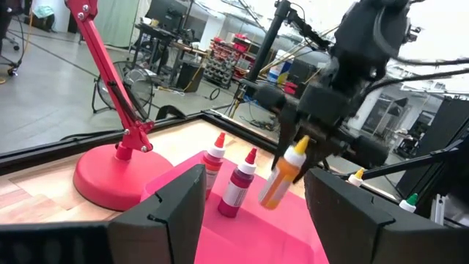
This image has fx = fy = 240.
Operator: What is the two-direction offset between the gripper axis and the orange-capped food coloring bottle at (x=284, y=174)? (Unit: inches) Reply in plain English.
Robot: The sideways and vertical offset from the gripper's axis to the orange-capped food coloring bottle at (x=284, y=174) is 2.2 inches right and 4.2 inches down.
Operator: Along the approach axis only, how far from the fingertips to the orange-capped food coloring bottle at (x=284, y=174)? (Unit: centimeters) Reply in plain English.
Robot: Measured along the approach axis, the fingertips are short of the orange-capped food coloring bottle at (x=284, y=174) by 19.3 centimeters.
